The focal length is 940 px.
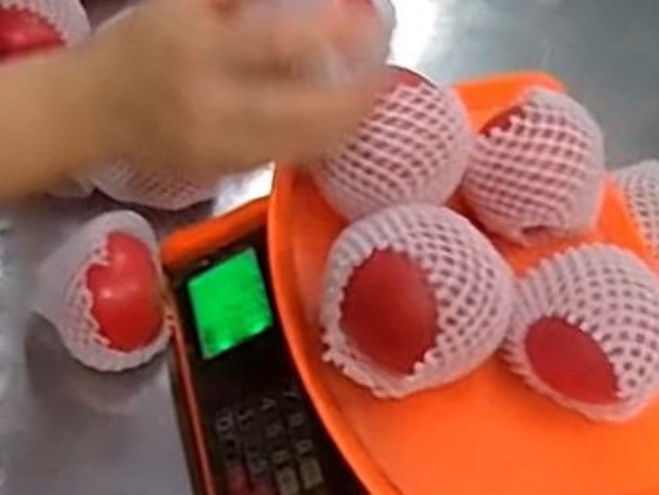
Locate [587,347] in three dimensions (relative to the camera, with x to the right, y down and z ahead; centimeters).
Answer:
(12.5, 4.8, 46.7)

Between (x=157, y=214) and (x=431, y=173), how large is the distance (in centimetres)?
25.1

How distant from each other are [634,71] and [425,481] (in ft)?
1.565

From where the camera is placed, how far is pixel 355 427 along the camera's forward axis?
0.498m

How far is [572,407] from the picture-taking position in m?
0.514

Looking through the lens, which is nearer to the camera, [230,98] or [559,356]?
[230,98]

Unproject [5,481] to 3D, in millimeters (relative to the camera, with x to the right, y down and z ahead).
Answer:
(-198, 142, 574)

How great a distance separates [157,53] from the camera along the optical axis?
383 millimetres

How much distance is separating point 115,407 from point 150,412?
2.3cm

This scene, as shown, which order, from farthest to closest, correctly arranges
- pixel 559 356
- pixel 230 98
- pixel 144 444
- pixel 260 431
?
1. pixel 144 444
2. pixel 260 431
3. pixel 559 356
4. pixel 230 98

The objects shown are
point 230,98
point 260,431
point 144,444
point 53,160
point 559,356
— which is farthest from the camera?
point 144,444

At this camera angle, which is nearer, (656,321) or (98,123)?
(98,123)

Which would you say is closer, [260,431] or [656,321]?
[656,321]

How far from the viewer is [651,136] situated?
0.786 metres

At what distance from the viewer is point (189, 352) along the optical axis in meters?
0.599

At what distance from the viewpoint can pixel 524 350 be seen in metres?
0.491

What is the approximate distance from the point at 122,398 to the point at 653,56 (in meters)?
0.535

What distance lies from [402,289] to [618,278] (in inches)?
4.26

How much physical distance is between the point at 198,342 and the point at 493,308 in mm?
208

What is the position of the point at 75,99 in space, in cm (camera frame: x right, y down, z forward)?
(-11.1, -6.5, 40.5)

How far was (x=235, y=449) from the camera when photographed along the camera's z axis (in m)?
0.561

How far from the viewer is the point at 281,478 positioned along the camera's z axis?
53.9cm

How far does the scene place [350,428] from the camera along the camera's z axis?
0.498 meters
